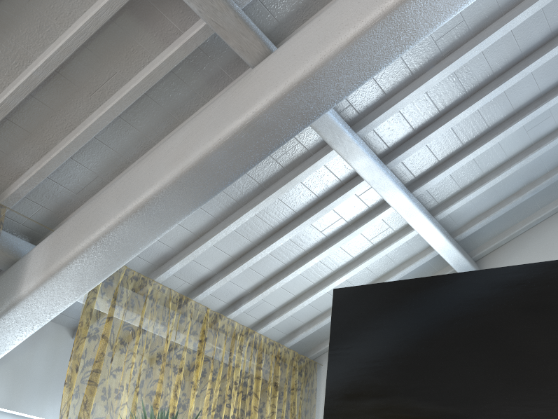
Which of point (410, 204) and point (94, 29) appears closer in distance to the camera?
point (94, 29)

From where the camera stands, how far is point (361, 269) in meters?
5.18

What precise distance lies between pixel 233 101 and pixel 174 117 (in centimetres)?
61

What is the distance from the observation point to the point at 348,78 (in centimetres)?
303

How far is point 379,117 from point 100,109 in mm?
1725

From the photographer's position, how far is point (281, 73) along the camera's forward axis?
304cm

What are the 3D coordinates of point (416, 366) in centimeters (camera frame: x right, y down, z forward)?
(82, 93, 368)

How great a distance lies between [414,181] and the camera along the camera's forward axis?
15.2 feet

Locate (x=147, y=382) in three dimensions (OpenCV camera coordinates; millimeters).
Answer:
(-2264, 2981, 10600)

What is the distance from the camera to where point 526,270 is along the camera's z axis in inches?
140

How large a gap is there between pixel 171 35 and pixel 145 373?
816 cm

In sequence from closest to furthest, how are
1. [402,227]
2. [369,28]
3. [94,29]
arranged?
1. [369,28]
2. [94,29]
3. [402,227]

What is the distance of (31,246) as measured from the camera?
12.9ft

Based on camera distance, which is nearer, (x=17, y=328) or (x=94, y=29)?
(x=94, y=29)

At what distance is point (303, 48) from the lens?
3.02 m

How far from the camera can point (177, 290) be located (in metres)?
4.83

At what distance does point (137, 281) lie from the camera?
1053 centimetres

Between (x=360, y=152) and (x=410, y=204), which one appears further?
(x=410, y=204)

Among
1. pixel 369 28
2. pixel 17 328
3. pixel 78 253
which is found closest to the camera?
pixel 369 28

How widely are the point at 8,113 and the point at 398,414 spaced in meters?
2.74

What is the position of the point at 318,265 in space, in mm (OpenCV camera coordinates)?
(321, 457, 5086)

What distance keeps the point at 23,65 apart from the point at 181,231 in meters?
1.62

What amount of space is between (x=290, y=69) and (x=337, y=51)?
0.25m
